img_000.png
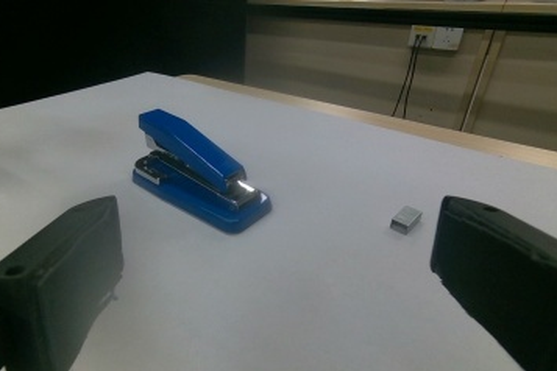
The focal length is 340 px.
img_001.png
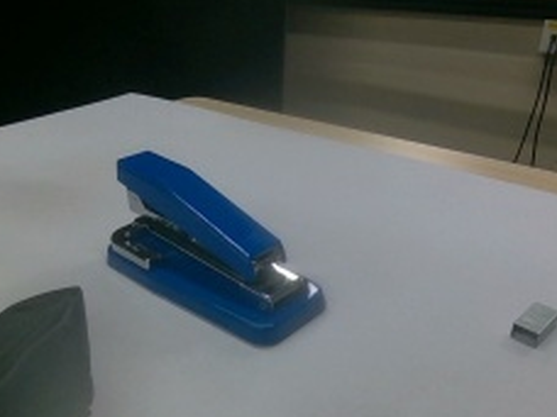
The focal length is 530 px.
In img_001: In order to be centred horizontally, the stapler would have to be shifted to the right.
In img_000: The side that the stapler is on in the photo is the left.
